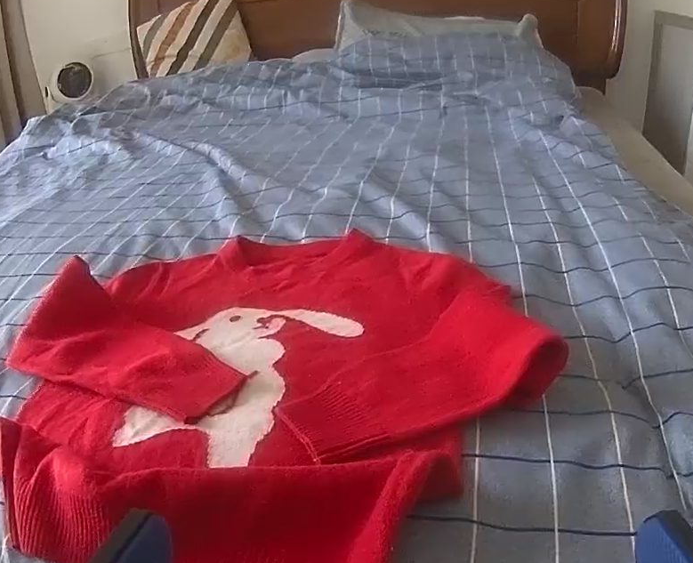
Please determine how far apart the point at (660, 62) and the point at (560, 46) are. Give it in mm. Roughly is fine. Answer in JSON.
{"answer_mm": 405}
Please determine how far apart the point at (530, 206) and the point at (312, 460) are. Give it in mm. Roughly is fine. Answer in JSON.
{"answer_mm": 479}
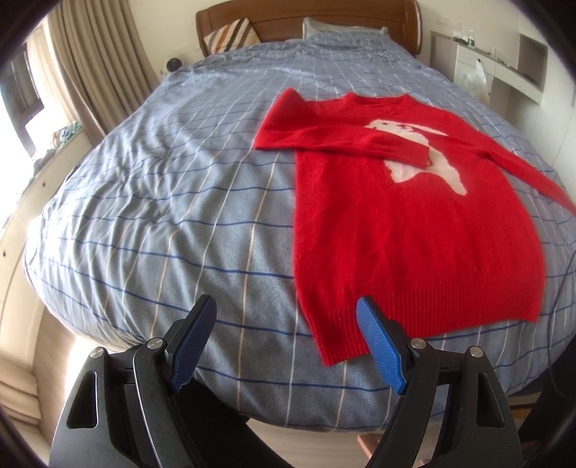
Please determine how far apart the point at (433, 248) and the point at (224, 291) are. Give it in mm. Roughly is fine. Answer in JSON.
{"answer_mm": 201}
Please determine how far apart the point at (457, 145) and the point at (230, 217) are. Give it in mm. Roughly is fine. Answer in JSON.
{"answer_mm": 379}
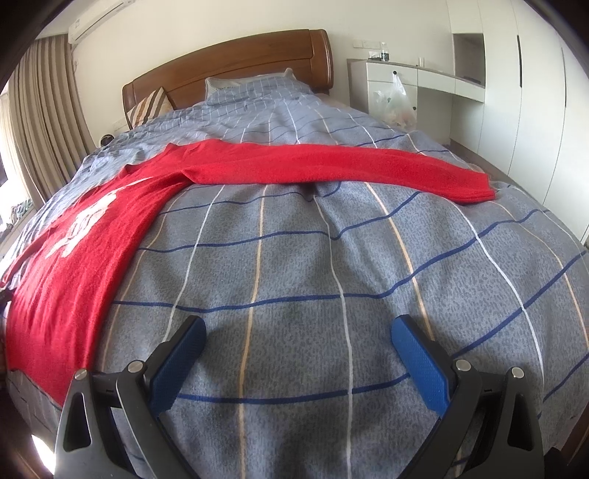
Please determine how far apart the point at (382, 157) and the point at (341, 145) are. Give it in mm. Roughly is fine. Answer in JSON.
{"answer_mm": 89}
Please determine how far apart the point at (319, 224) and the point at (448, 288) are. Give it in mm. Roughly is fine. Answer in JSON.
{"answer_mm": 97}
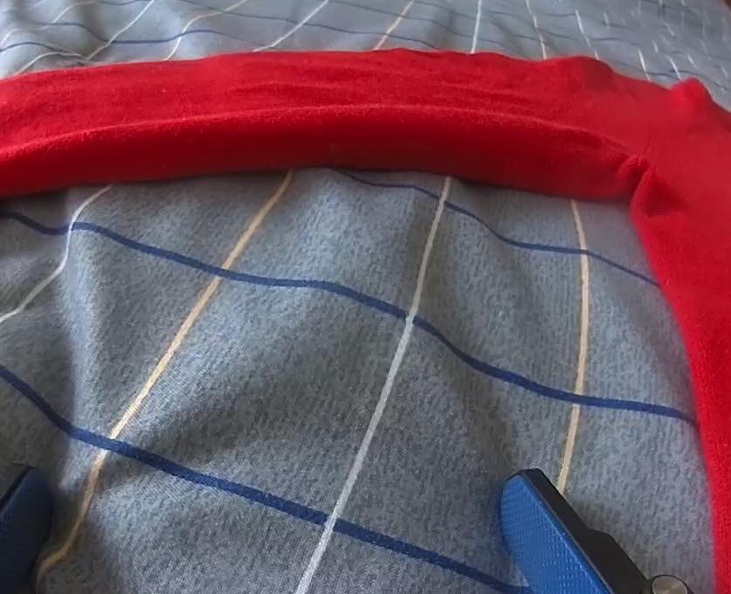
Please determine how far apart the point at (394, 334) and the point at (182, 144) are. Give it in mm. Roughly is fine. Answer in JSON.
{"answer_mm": 85}
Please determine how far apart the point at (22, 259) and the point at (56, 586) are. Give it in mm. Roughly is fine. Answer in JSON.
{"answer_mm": 92}
